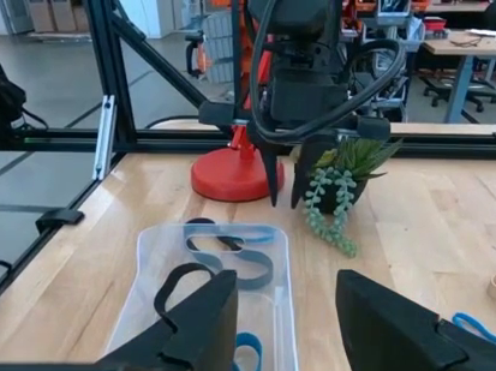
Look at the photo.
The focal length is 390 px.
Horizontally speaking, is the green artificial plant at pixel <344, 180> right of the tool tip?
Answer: Yes
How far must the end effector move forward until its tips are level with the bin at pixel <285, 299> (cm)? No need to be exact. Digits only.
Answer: 25
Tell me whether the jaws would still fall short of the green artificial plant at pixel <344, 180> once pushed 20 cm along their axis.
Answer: Yes
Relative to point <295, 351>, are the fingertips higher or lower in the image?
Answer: Higher
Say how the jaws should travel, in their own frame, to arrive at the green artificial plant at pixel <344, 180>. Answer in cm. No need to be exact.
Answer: right 11 / down 7 / forward 37
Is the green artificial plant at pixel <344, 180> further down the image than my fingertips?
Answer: No
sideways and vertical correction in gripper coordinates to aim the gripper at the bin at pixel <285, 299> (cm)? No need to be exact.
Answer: right 3 / down 16
